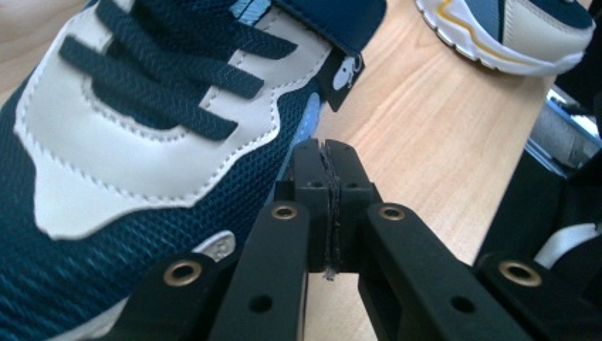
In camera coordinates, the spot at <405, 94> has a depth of 0.193 meters.
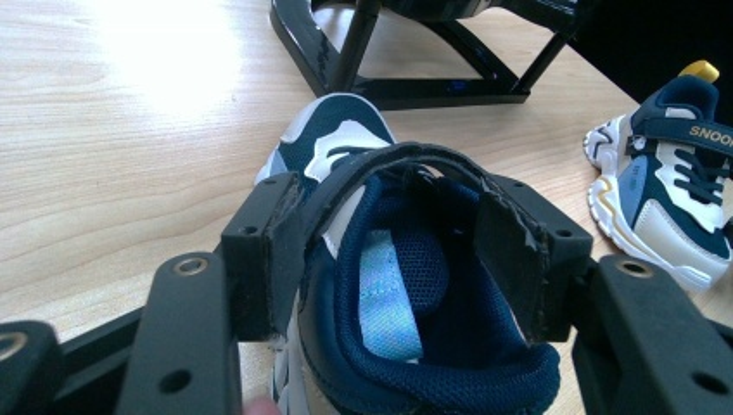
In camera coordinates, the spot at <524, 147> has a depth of 0.368 meters.
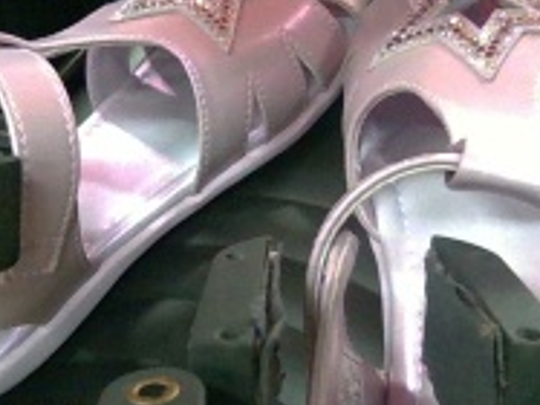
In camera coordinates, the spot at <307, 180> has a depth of 0.186 meters.
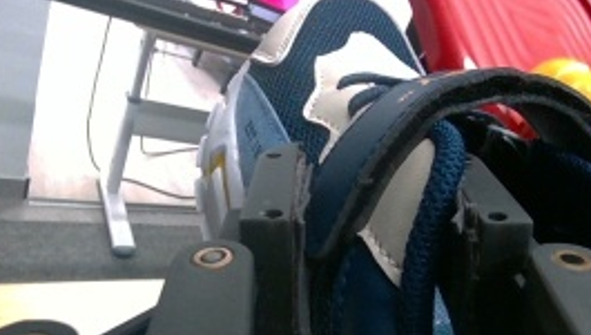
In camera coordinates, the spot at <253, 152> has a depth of 0.140 meters.
